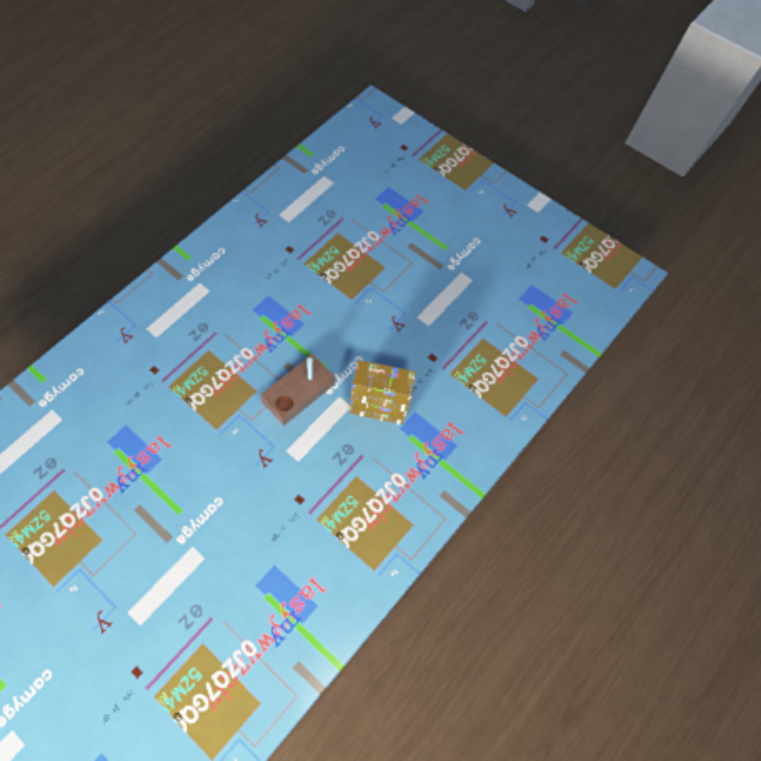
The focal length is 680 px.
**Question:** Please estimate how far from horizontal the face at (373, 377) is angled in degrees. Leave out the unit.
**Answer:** 0

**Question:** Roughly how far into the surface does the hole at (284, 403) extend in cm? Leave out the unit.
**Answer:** 2.9

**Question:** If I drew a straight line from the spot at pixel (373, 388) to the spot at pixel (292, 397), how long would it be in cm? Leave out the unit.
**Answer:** 16.3

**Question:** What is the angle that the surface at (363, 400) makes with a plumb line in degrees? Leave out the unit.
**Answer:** 0

